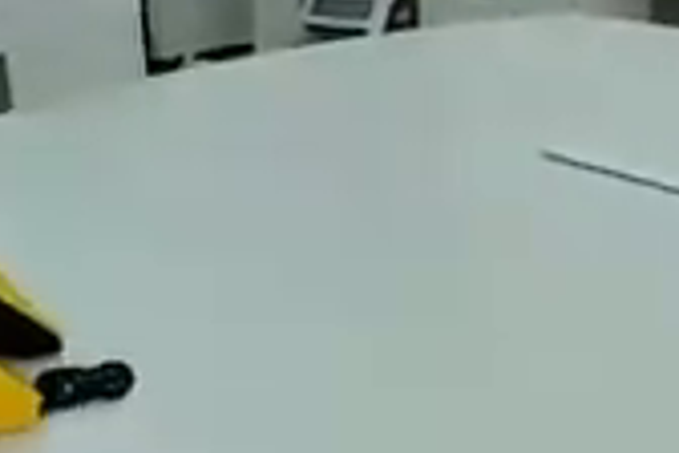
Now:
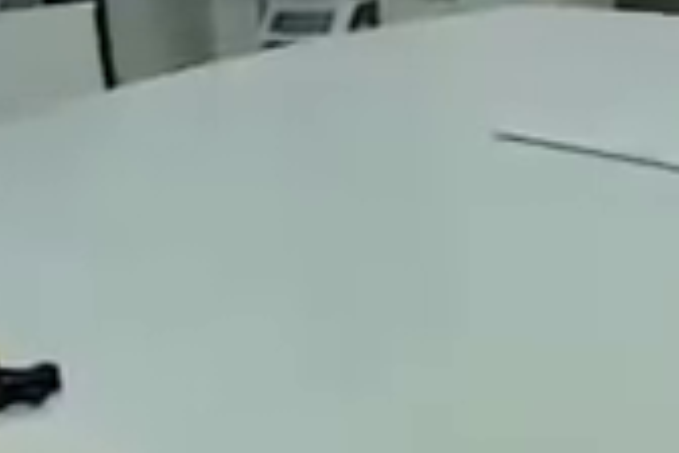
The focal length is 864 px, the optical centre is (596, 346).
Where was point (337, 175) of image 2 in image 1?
[390, 186]
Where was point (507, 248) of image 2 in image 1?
[552, 273]
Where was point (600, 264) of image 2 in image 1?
[638, 294]
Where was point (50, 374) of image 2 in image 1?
[122, 372]
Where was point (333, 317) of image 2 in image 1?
[393, 330]
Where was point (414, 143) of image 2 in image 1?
[463, 156]
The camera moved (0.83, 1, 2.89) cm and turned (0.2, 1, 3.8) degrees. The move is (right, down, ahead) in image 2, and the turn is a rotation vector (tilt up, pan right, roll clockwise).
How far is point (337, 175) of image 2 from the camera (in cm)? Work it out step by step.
In image 1: (390, 186)
Lens distortion: too large to triangulate
Depth by eye ≈ 43.7 cm
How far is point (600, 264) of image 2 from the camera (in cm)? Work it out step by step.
In image 1: (638, 294)
Lens distortion: small
Corrected for the turn = (638, 294) rotated by (-0.2, -1, -3.8) degrees = (619, 295)
Disparity in y = 295 − 264 = 31 px
Pixels from centre = 295 − 346 = -51 px
Depth = (focal length × move down − pixels from centre × move ahead) ÷ disparity = (864 × 1 − (-51) × 2.89) ÷ 31 = (864 − (-147.39)) ÷ 31 = 1011.39 ÷ 31 = 32.6 cm
